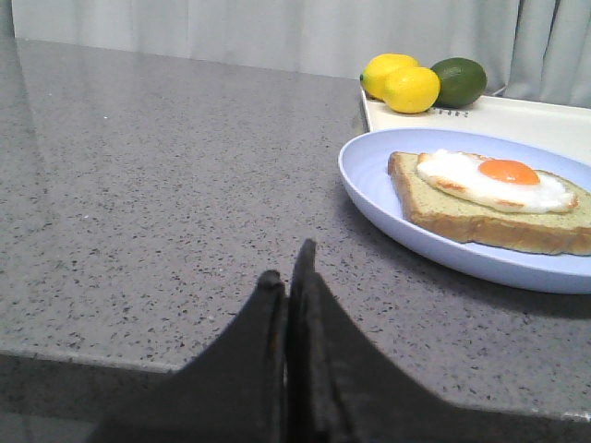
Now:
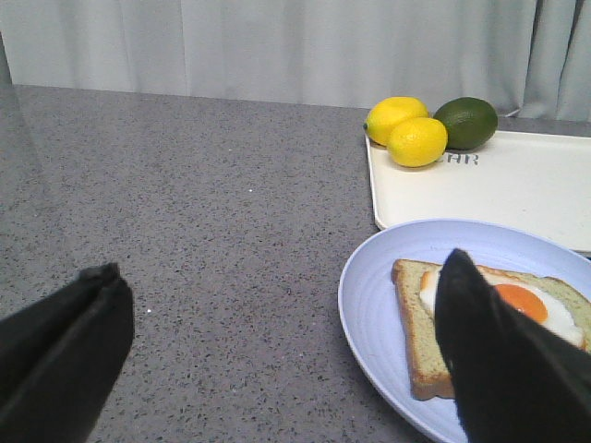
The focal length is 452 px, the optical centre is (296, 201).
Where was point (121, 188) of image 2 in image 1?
[121, 104]
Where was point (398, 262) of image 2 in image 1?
[395, 153]
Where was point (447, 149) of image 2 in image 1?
[438, 103]
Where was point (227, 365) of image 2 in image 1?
[227, 213]
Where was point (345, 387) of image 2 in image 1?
[344, 234]
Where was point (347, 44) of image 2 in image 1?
[345, 14]
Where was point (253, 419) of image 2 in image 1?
[253, 246]
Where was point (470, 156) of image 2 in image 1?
[460, 112]
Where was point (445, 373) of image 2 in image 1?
[443, 213]
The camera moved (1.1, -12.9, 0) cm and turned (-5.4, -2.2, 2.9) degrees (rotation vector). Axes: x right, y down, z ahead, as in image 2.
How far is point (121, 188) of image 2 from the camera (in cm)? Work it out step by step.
Match in image 1: (121, 104)
Lens distortion: small
With the camera's turn undone = (121, 104) rotated by (5.4, 2.2, -2.9) degrees = (131, 69)
Shift in y = 69 − 188 = -119 px
Pixels from centre = 69 − 201 = -132 px
Depth = (focal length × move down − pixels from centre × move ahead) ÷ shift = (452 × (-12.9) − (-132) × 0) ÷ (-119) = (-5830.8 − 0) ÷ (-119) = -5830.8 ÷ (-119) = 49.0 cm
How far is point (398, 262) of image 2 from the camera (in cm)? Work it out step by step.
Match in image 1: (395, 153)
Lens distortion: small
With the camera's turn undone = (395, 153) rotated by (5.4, 2.2, -2.9) degrees = (411, 103)
Shift in y = 103 − 262 = -159 px
Pixels from centre = 103 − 201 = -98 px
Depth = (focal length × move down − pixels from centre × move ahead) ÷ shift = (452 × (-12.9) − (-98) × 0) ÷ (-159) = (-5830.8 − 0) ÷ (-159) = -5830.8 ÷ (-159) = 36.7 cm
